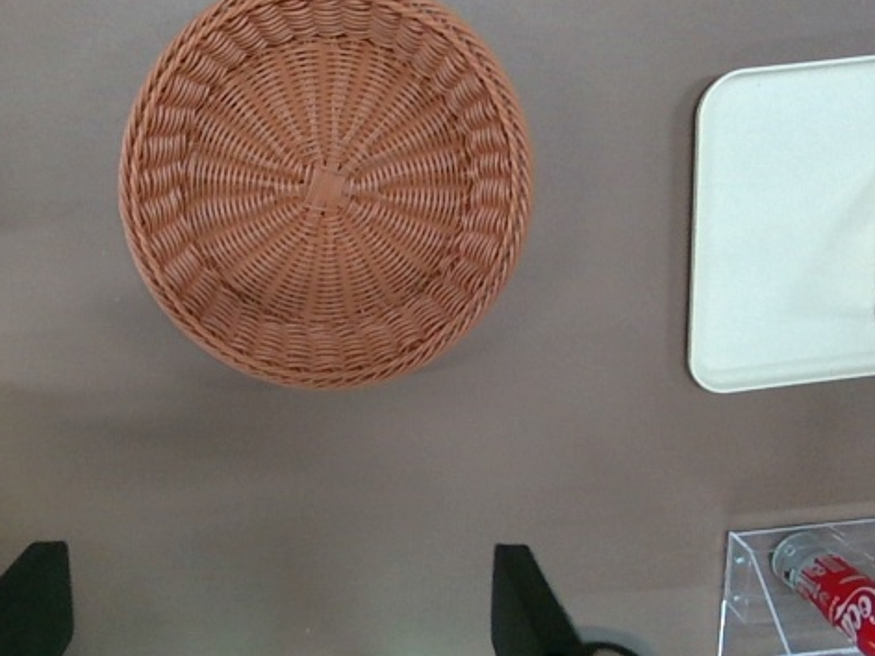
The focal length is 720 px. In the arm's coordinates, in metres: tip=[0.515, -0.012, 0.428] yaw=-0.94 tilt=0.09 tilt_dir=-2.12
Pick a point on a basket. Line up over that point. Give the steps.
Basket: at (329, 162)
Going straight down, the gripper lands at: (303, 261)
Gap right in the image ≈ 0.021 m
Gap up in the image ≈ 0.076 m
Image right, in the arm's axes = (cos(yaw), sin(yaw)) = (cos(-0.94), sin(-0.94)) = (0.590, -0.808)
Image up, in the arm's axes = (-sin(yaw), cos(yaw)) = (0.808, 0.590)
Move = gap right × image right + gap up × image up = 0.021 × (0.590, -0.808) + 0.076 × (0.808, 0.590) = (0.074, 0.028) m
Goal = tip + move = (0.515, -0.012) + (0.074, 0.028) = (0.589, 0.016) m
Distance to move = √(0.074² + 0.028²) = 0.079 m
Lined up already (within 0.02 m)? 0.079 ≥ 0.02, so no
